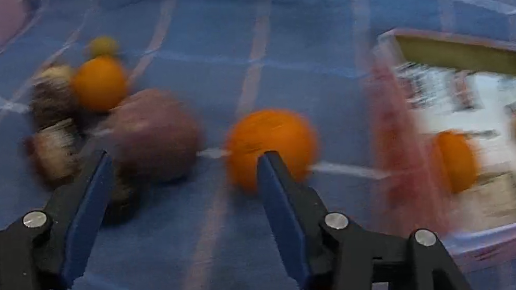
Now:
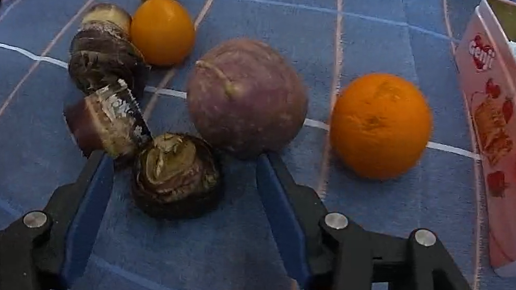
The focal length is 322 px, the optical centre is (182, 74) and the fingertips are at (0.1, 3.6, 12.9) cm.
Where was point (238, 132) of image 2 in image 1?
[144, 161]
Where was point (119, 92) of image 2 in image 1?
[58, 129]
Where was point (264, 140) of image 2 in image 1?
[164, 166]
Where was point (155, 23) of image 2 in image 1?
[92, 77]
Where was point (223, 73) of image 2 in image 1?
[129, 114]
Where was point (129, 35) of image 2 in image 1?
[73, 87]
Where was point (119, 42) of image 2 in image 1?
[66, 92]
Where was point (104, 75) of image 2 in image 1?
[54, 117]
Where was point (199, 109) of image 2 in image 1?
[115, 141]
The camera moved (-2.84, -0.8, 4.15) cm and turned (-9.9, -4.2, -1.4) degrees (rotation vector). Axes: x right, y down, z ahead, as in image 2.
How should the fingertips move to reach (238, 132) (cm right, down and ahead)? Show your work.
In image 1: (144, 161)
Lens distortion: small
With the camera's turn undone = (144, 161) rotated by (9.9, 4.2, 1.4) degrees = (167, 102)
Parallax in x = 167 − 238 = -71 px
Pixels from centre = 167 − 182 = -15 px
Depth = (focal length × move right − pixels from centre × move ahead) / parallax = (322 × (-2.84) − (-15) × 4.15) / (-71) = (-914.48 − (-62.25)) / (-71) = -852.23 / (-71) = 12.0 cm
Right of the camera = (x − centre x) × depth / focal length = (238 − 182) × 12.0 / 322 = 2.1 cm
Down from the camera = (y − centre y) × depth / focal length = (132 − 74) × 12.0 / 322 = 2.2 cm
Offset = (right, down, depth) − fingertips = (2.1, 2.2, 12.0) − (0.1, 3.6, 12.9) = (2.0, -1.4, -0.9) cm
If I closed now, would that point be between the fingertips? maybe
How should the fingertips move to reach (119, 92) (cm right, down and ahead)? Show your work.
In image 1: (58, 129)
Lens distortion: too large to triangulate
Depth by eye ≈ 13.1 cm
Right of the camera = (x − centre x) × depth / focal length = (119 − 182) × 13.1 / 322 = -2.6 cm
Down from the camera = (y − centre y) × depth / focal length = (92 − 74) × 13.1 / 322 = 0.7 cm
Offset = (right, down, depth) − fingertips = (-2.6, 0.7, 13.1) − (0.1, 3.6, 12.9) = (-2.7, -2.9, 0.2) cm
If I closed now, would that point be between the fingertips? no
